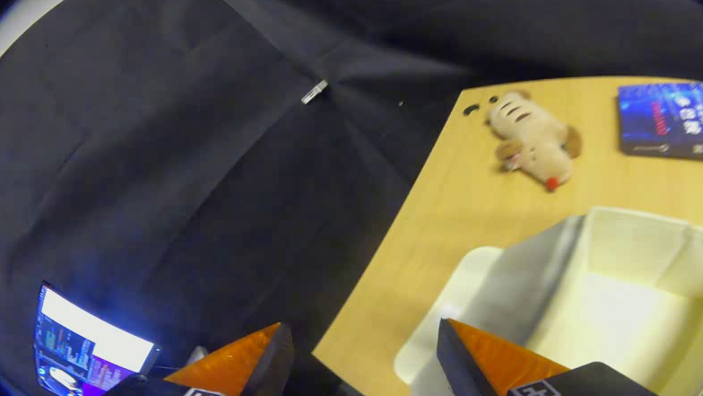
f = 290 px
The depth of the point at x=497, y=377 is 77 millimeters.
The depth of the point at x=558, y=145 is 383 millimeters.
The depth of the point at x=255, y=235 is 811 millimeters.
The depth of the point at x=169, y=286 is 671 millimeters.
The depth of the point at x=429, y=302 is 422 millimeters.
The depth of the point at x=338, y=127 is 940 millimeters.
